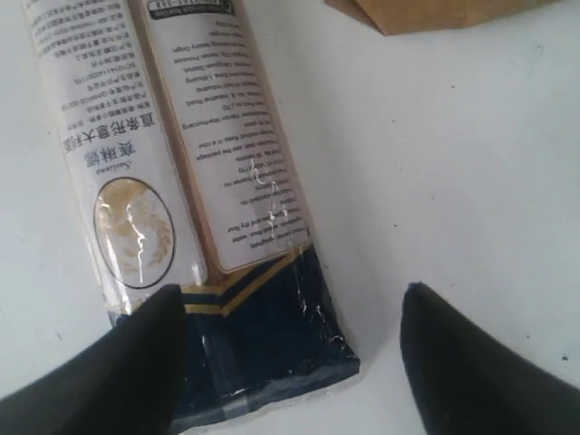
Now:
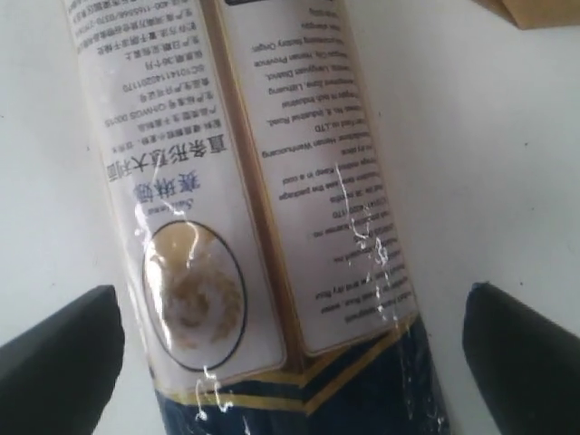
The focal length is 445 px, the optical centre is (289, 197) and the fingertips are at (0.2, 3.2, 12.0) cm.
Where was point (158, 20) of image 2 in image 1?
[100, 31]
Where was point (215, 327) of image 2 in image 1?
[151, 255]
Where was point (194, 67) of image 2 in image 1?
[128, 64]
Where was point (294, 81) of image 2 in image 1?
[205, 73]
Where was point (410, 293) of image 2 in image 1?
[303, 229]
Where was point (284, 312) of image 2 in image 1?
[204, 242]
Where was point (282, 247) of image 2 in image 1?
[200, 194]
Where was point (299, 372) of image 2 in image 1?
[217, 285]
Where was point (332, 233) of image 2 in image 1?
[238, 183]
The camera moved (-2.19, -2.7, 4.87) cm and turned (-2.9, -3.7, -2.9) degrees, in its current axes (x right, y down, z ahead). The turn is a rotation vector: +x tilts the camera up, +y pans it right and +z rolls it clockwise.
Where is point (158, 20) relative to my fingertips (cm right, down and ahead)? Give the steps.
In image 1: (100, 31)
Lens distortion: small, but the point shifts too little to triangulate reliably
Depth by eye: about 13.3 cm
Right of the camera = (x - centre x) * depth / focal length = (158 - 289) * 13.3 / 445 = -3.9 cm
Down from the camera = (y - centre y) * depth / focal length = (20 - 197) * 13.3 / 445 = -5.3 cm
From the fingertips = (right, down, depth) - fingertips = (-3.9, -5.3, 13.3) - (0.2, 3.2, 12.0) = (-4.1, -8.5, 1.3) cm
Between the fingers? no
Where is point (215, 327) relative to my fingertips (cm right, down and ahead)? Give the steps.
In image 1: (151, 255)
Lens distortion: small
Without the rotation = (151, 255) rotated by (2.9, 3.7, 2.9) degrees = (180, 225)
Parallax in y = 225 - 327 = -102 px
Pixels from centre = 225 - 197 = 28 px
Depth = (focal length * move down - pixels from centre * move ahead) / parallax = (445 * (-2.7) - 28 * 4.87) / (-102) = (-1201.5 - 136.36) / (-102) = -1337.86 / (-102) = 13.1 cm
Right of the camera = (x - centre x) * depth / focal length = (215 - 289) * 13.1 / 445 = -2.2 cm
Down from the camera = (y - centre y) * depth / focal length = (327 - 197) * 13.1 / 445 = 3.8 cm
From the fingertips = (right, down, depth) - fingertips = (-2.2, 3.8, 13.1) - (0.2, 3.2, 12.0) = (-2.4, 0.6, 1.1) cm
Between the fingers? maybe
